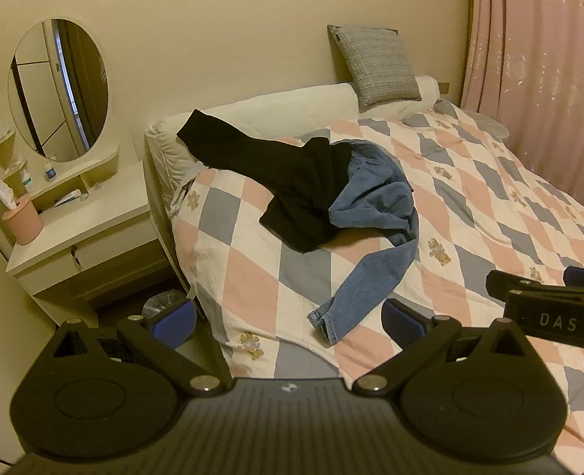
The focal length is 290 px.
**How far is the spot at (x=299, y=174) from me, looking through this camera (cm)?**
74.0 cm

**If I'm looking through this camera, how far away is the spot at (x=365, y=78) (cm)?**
106.8 cm

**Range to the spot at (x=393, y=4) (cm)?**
104.8 cm

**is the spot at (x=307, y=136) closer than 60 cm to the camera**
Nope

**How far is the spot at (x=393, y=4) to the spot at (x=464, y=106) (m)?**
1.028 m

